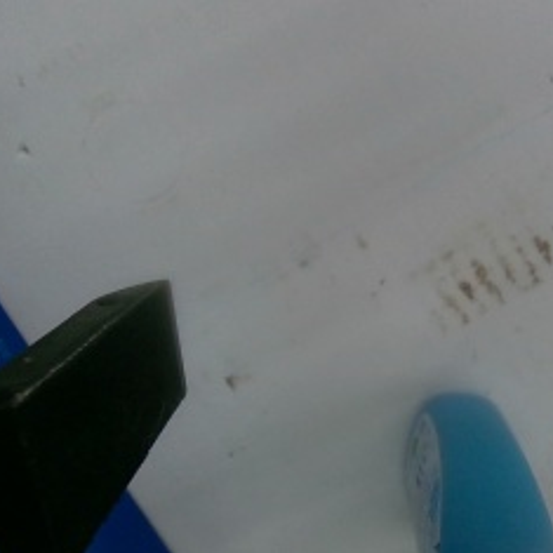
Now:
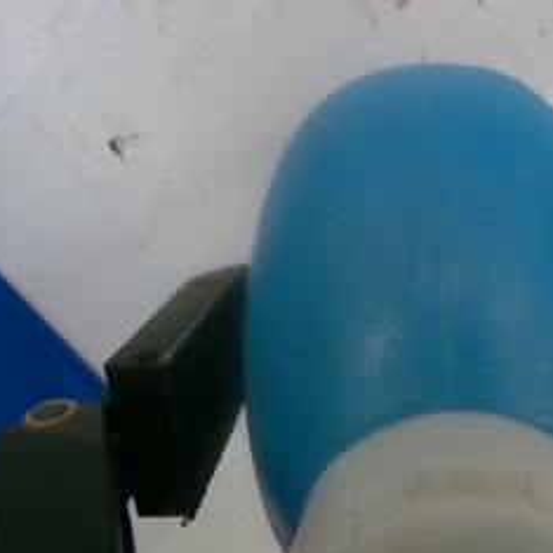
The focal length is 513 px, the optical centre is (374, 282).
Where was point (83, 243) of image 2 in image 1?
[184, 447]
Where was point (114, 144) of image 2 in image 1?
[229, 380]
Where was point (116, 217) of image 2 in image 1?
[217, 431]
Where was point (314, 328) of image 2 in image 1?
out of view
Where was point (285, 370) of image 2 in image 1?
out of view
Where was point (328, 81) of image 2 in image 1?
[403, 360]
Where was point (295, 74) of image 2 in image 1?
[380, 352]
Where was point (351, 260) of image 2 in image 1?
out of view
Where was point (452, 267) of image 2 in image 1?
out of view
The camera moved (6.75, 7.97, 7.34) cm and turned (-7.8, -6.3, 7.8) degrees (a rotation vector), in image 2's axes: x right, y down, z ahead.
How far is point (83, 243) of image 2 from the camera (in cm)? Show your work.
Same point in image 1: (184, 447)
Lens distortion: small
Corrected for the turn = (184, 447) rotated by (7.8, 6.3, -7.8) degrees = (269, 388)
Shift in x = 269 - 83 = 186 px
Pixels from centre = 269 - 374 = -105 px
Depth = (focal length · move right - pixels from centre · move ahead) / shift = (513 · 6.75 - (-105) · 7.34) / 186 = (3462.75 - (-770.7)) / 186 = 4233.45 / 186 = 22.8 cm
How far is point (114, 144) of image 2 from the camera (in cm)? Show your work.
Same point in image 1: (229, 380)
Lens distortion: small
Corrected for the turn = (229, 380) rotated by (7.8, 6.3, -7.8) degrees = (300, 322)
Shift in x = 300 - 114 = 186 px
Pixels from centre = 300 - 374 = -74 px
Depth = (focal length · move right - pixels from centre · move ahead) / shift = (513 · 6.75 - (-74) · 7.34) / 186 = (3462.75 - (-543.16)) / 186 = 4005.91 / 186 = 21.5 cm
